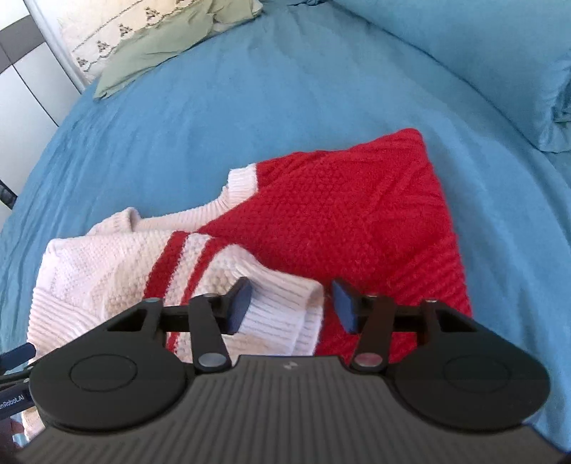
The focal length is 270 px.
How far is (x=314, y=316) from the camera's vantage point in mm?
138

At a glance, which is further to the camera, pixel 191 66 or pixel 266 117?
pixel 191 66

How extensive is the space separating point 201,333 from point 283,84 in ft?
1.254

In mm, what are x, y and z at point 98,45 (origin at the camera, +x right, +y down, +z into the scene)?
(-920, -875, 790)

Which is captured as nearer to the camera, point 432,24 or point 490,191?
point 490,191

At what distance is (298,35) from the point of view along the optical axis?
47.2 centimetres

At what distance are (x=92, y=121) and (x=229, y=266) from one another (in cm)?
82.3

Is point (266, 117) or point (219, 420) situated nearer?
point (219, 420)

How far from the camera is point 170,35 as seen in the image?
0.624 metres

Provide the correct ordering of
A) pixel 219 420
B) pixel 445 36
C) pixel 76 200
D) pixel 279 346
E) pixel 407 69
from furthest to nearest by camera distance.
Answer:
pixel 76 200
pixel 407 69
pixel 445 36
pixel 279 346
pixel 219 420

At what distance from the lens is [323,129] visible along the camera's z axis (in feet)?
0.933

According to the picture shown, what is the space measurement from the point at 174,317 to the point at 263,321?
0.062 metres

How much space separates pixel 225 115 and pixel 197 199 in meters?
0.154

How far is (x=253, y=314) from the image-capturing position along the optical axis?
0.454 feet

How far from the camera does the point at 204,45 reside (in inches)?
24.56

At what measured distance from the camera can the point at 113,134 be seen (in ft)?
1.594

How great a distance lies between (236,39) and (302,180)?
620 millimetres

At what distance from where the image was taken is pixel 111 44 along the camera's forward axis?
2.658ft

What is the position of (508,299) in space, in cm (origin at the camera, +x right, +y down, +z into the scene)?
(16.5, 5.5, 14.4)

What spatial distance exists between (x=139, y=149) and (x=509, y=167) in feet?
1.738

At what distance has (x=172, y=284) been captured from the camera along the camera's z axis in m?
0.163

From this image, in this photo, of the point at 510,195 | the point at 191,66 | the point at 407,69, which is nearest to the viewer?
the point at 510,195

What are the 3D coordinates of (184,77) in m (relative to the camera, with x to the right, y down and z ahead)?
(-0.247, -0.351, 0.517)
